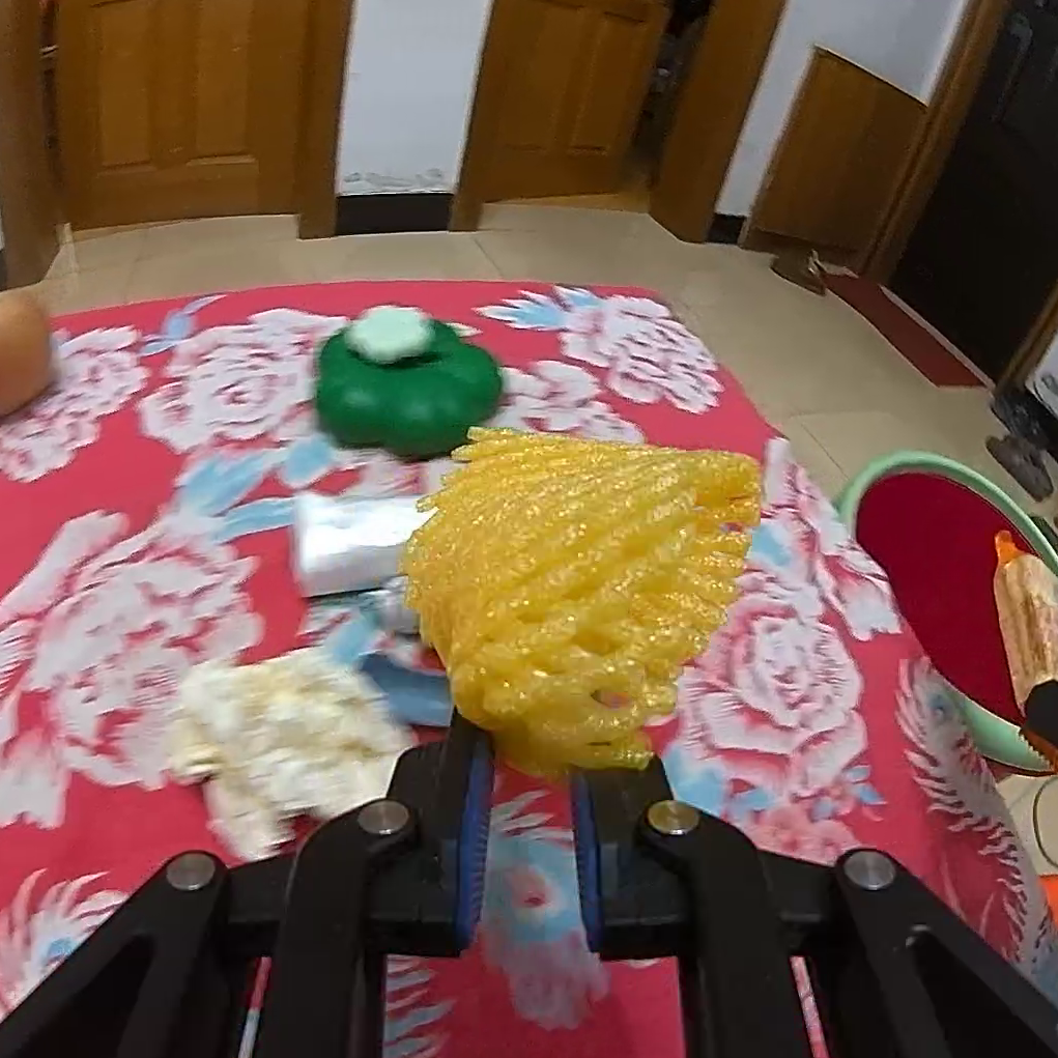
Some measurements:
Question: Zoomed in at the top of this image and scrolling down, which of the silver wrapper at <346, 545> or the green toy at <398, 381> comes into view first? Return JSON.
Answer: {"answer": "the green toy"}

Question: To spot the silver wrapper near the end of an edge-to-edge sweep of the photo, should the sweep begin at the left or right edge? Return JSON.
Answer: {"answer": "right"}

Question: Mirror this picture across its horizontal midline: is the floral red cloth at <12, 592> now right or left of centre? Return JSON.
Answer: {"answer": "left"}

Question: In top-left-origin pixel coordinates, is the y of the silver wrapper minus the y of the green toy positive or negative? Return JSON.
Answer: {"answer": "positive"}

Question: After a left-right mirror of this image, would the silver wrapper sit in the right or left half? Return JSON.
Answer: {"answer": "right"}

